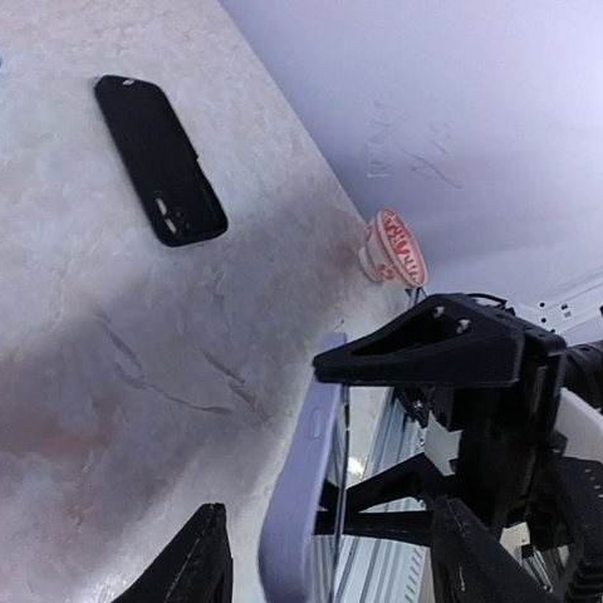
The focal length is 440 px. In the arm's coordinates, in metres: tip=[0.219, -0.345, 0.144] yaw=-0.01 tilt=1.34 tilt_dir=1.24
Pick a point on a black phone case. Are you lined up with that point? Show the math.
Black phone case: pixel (182, 207)
Going straight down, the gripper lands at: (297, 527)
Gap right in the image: about 0.004 m
Gap up in the image: about 0.237 m
Image right, in the arm's axes = (cos(yaw), sin(yaw)) = (cos(-0.01), sin(-0.01)) = (1.000, -0.010)
Image up, in the arm's axes = (-sin(yaw), cos(yaw)) = (0.010, 1.000)
Move = gap right * image right + gap up * image up = 0.004 * (1.000, -0.010) + 0.237 * (0.010, 1.000) = (0.006, 0.237) m
Goal = tip + move = (0.219, -0.345) + (0.006, 0.237) = (0.225, -0.108) m
Length of the move = sqrt(0.006^2 + 0.237^2) = 0.237 m
Lined up (within 0.02 m)? 0.237 >= 0.02, so no
